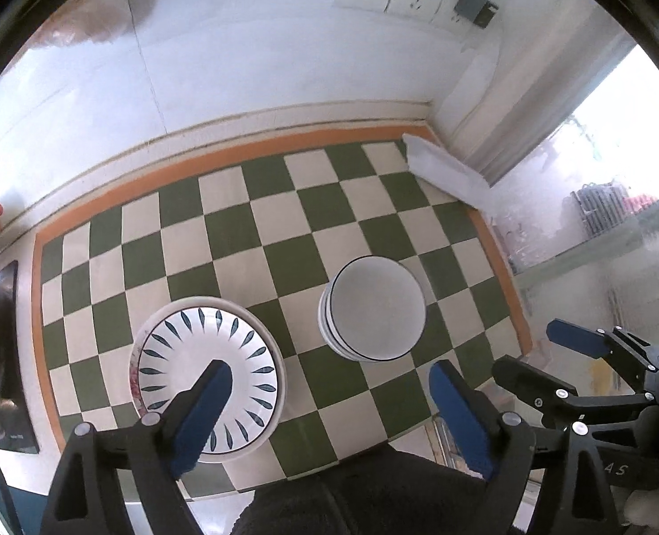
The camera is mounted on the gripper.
**point column 460, row 140 further from lens than the white bowl near column 376, row 313**
Yes.

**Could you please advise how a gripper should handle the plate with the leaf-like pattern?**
Grip the rim gently

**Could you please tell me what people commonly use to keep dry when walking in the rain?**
An umbrella

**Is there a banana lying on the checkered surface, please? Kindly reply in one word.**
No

**I'd like the distance from the camera to the checkered worktop near column 247, row 233. (in cm)**
40.9

**Estimate the distance that separates the checkered worktop near column 247, row 233 and point column 460, row 140. (in cm)**
50.9

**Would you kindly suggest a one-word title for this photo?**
Tableware

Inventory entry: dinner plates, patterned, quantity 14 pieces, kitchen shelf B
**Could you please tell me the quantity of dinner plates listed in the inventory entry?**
14 pieces

